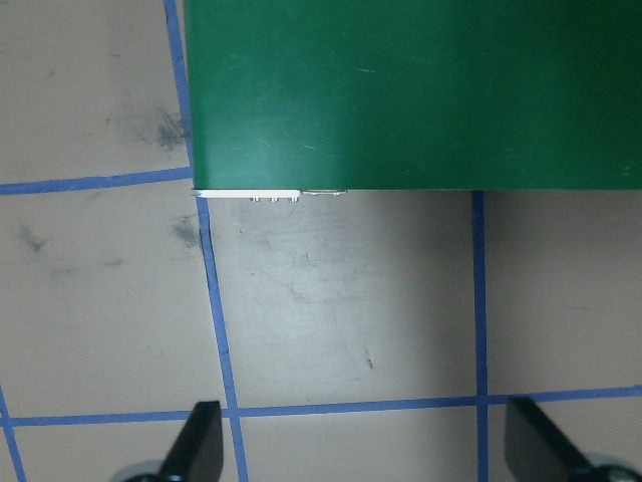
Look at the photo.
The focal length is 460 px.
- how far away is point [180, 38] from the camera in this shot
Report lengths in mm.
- roughly 385 millimeters
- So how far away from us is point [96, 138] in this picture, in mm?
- roughly 408 millimeters
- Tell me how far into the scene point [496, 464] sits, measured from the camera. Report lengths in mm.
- roughly 453 millimeters
